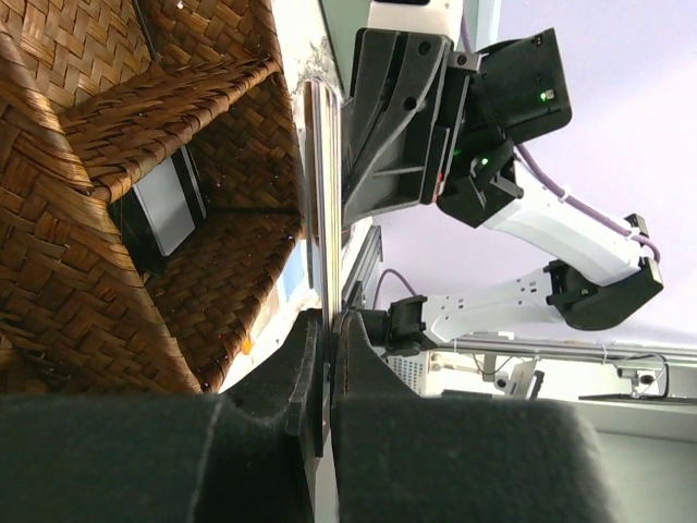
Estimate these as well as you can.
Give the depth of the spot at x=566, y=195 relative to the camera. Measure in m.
About 0.429 metres from the camera.
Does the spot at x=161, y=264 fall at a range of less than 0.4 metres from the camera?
yes
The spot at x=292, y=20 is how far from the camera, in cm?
Around 44.7 centimetres.
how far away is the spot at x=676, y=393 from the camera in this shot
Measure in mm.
Looks like 881 millimetres.
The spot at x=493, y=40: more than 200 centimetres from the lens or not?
no
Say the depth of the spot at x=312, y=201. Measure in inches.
Roughly 4.7 inches from the viewpoint.
